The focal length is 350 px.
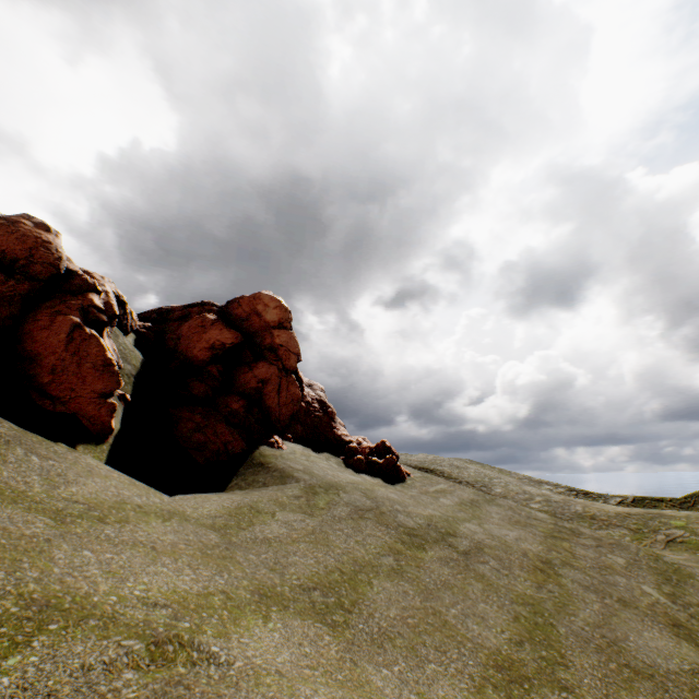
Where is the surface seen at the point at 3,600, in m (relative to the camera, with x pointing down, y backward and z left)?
(2.56, -3.57, 3.54)

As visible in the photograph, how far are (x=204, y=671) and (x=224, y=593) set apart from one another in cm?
188

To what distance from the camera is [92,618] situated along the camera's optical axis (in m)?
3.71

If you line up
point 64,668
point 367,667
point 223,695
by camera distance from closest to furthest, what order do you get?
point 64,668 < point 223,695 < point 367,667

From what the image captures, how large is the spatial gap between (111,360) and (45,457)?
136 inches

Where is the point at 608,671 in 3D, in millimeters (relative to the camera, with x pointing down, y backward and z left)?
(6453, -7012, -5204)

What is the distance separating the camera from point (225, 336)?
1722 centimetres

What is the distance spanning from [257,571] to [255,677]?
9.60ft

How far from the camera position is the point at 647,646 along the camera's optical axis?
809 centimetres

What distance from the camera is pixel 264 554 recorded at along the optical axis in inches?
292

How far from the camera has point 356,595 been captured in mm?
6969

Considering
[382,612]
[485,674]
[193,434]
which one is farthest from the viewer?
[193,434]

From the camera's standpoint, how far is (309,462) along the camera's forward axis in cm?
1492

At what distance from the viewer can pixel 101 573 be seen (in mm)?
4625

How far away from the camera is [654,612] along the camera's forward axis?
377 inches

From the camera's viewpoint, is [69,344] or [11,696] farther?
[69,344]

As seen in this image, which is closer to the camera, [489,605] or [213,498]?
[489,605]

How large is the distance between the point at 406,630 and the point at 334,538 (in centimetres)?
306

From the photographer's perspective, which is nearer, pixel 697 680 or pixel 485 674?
pixel 485 674

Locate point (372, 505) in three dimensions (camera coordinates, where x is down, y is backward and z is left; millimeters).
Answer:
(5264, -11820, -794)

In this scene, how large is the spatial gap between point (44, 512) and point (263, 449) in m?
9.05

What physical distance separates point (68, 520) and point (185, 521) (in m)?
2.34

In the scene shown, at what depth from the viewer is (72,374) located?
9.35 metres
